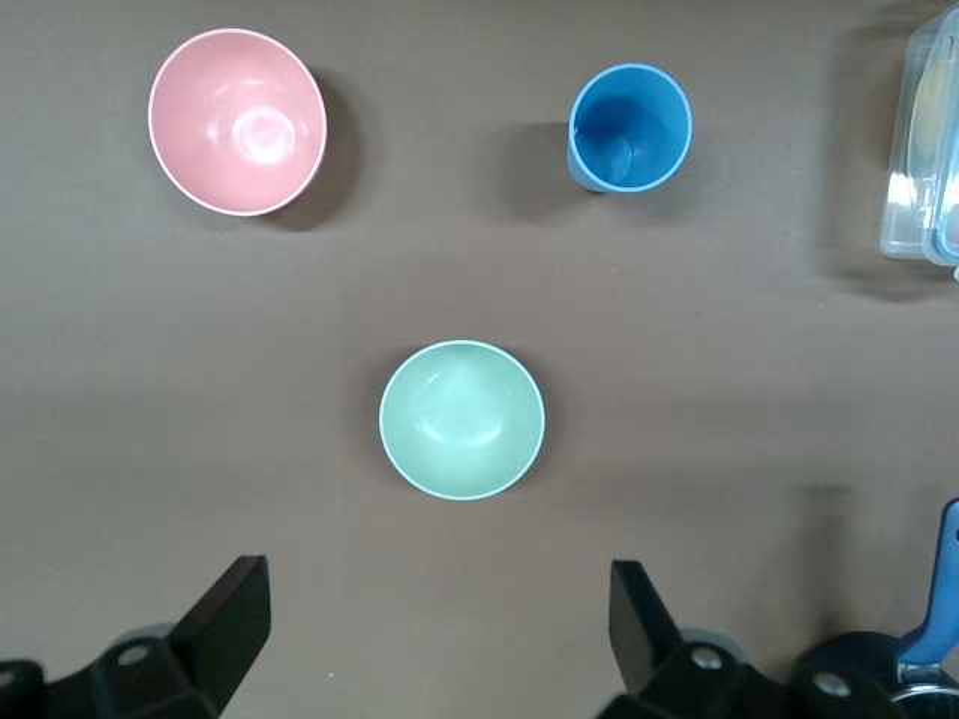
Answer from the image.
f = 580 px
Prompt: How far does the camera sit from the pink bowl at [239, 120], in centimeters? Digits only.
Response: 47.9

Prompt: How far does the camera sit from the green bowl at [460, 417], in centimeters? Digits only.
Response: 52.9

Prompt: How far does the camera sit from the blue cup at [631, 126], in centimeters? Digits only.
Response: 46.9

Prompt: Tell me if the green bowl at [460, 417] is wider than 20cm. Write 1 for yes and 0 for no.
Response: 0

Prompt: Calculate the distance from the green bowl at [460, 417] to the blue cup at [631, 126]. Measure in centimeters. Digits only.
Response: 28.6

